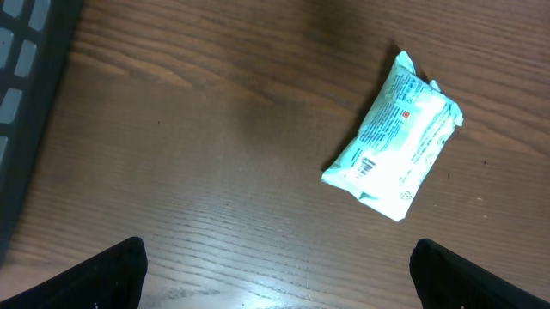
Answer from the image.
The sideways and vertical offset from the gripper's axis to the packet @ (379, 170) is 8.8 cm right and 4.5 cm down.
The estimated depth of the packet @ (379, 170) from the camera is 24.0 cm.
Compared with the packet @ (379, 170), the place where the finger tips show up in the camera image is lower.
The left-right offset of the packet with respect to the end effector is 8.8 cm right.
